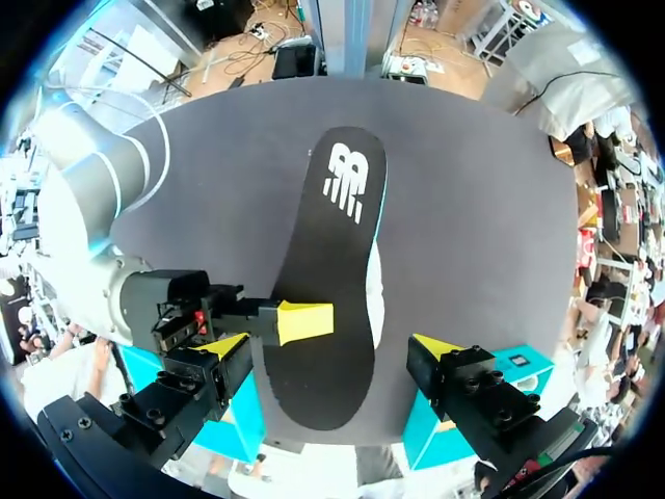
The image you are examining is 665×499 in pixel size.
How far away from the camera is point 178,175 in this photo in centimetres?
42.0

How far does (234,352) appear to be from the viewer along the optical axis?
0.287ft

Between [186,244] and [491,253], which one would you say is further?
[186,244]

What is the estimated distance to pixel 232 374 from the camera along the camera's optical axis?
82 millimetres

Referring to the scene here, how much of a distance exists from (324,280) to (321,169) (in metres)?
0.075

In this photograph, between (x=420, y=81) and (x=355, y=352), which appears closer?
(x=355, y=352)

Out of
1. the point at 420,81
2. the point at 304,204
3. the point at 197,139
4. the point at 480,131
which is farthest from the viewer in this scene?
the point at 420,81

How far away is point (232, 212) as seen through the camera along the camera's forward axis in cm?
42.2

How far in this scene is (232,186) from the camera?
1.367ft

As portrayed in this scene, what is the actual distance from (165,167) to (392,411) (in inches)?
34.08

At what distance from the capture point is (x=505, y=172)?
375 mm

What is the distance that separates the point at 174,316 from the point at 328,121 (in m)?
0.430

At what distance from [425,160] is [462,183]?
0.315ft

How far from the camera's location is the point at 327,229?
14.5 centimetres

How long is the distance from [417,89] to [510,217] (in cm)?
36.8

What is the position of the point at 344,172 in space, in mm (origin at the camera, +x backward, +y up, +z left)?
(-145, 57, -9)

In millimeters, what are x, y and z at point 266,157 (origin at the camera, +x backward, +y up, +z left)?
(-406, 198, 132)

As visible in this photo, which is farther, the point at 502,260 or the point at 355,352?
the point at 502,260

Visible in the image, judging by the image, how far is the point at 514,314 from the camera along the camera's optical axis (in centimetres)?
40.7

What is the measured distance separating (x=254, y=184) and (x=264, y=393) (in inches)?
19.79

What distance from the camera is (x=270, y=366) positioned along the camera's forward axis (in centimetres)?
15.7

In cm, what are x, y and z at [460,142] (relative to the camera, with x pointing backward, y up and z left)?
(-37.7, 24.6, -28.6)

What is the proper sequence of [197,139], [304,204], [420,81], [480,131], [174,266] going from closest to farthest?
1. [304,204]
2. [480,131]
3. [197,139]
4. [174,266]
5. [420,81]
